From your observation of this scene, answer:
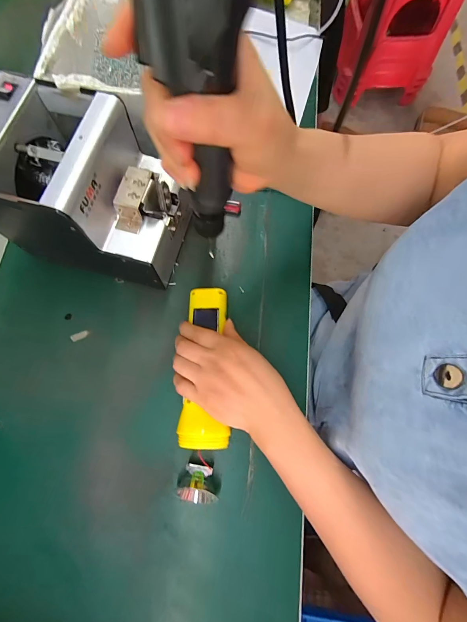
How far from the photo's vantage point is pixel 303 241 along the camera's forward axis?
0.38 metres

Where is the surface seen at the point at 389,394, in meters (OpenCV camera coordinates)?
(0.105, 0.057, 0.207)

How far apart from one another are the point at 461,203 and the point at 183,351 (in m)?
0.24

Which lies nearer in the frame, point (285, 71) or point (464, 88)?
point (285, 71)

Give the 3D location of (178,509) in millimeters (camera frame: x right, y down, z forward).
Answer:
(-59, 202, 293)

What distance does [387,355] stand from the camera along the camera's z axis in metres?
0.22

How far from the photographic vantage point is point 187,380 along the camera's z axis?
27.8 centimetres

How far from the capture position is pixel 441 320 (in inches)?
7.66

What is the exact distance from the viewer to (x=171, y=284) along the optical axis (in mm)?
356

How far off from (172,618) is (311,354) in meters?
0.31

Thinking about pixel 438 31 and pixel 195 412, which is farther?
pixel 438 31

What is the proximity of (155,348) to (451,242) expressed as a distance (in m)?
0.29

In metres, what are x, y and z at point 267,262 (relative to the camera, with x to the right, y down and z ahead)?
(0.041, -0.063, 0.383)

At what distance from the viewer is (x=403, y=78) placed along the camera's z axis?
4.308ft

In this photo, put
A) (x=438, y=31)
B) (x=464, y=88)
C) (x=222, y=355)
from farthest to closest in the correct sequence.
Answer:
1. (x=464, y=88)
2. (x=438, y=31)
3. (x=222, y=355)

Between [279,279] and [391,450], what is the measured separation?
0.23 metres

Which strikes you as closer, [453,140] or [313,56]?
[453,140]

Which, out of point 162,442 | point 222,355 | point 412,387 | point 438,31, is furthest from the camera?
point 438,31

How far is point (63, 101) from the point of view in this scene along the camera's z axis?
25.5cm

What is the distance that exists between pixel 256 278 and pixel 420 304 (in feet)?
0.67

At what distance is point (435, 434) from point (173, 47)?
0.793 feet

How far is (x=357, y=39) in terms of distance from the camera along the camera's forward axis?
1195mm

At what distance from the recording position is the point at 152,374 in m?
0.33
